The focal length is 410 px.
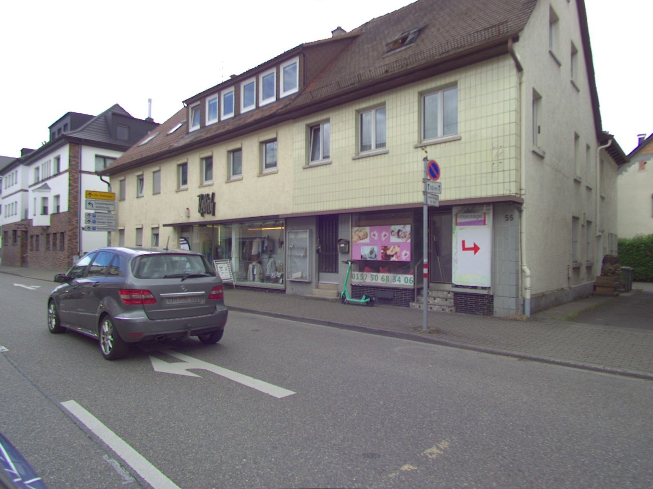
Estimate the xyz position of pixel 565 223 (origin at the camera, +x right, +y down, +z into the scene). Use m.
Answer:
(7.06, -0.60, 12.10)

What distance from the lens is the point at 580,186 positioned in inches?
540

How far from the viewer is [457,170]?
9.59 metres

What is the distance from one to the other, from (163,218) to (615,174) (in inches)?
865

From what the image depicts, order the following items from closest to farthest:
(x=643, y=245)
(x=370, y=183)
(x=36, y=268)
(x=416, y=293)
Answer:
(x=416, y=293) → (x=370, y=183) → (x=643, y=245) → (x=36, y=268)

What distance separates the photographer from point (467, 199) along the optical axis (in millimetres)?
8893

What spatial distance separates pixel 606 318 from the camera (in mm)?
9146

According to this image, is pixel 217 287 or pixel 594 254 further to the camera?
pixel 594 254

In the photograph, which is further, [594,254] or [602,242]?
[602,242]

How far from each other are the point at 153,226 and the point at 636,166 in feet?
113

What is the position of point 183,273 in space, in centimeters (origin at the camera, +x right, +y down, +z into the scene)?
(-246, 49, 696)

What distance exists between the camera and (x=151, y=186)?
20.3 meters

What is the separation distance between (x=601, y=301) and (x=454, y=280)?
6308 millimetres

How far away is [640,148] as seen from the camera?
102 ft

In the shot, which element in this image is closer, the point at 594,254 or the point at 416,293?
the point at 416,293

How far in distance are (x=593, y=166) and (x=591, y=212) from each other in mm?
1779

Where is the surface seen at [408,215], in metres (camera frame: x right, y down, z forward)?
(2.12, -0.73, 10.56)

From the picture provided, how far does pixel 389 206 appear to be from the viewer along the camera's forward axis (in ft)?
33.7

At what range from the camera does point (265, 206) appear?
14211 mm

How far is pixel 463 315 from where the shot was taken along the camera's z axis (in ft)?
30.9

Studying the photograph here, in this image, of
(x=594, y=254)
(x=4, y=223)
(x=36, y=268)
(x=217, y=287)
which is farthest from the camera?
(x=4, y=223)

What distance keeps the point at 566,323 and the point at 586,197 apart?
8.09 m

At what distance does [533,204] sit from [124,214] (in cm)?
2065
